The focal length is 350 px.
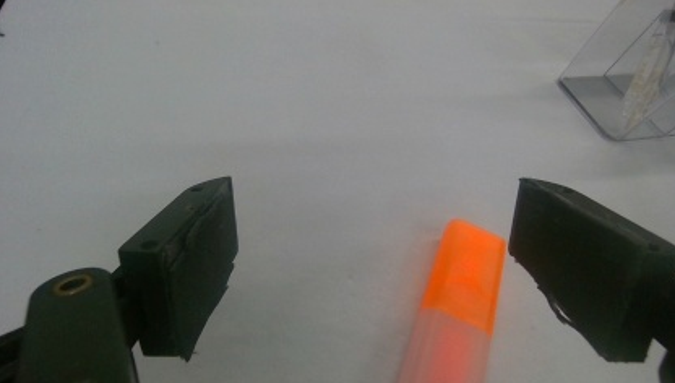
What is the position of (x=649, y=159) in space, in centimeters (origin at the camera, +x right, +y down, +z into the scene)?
(18.6, -1.9, 20.7)

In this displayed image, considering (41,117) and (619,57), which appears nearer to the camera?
(41,117)

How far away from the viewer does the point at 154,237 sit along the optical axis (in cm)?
6.6

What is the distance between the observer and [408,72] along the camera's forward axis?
0.22m

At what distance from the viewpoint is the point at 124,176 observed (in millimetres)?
147

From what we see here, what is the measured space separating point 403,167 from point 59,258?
145 millimetres

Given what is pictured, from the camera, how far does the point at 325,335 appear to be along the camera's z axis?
123mm

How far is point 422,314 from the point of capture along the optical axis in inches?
4.81

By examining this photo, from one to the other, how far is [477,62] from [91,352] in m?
0.25

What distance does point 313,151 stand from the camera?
0.558ft

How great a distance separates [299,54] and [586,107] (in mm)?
182

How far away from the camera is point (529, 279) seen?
5.86 inches

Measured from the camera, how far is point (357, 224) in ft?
0.50

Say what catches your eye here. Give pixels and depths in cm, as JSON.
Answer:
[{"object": "highlighter", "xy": [460, 299], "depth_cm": 12.1}, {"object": "organiser", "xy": [627, 86], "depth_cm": 20.5}]

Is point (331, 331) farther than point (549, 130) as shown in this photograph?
No

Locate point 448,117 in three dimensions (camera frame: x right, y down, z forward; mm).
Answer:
(63, -42, 200)

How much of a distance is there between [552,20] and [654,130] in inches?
5.35

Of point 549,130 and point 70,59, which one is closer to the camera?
point 70,59
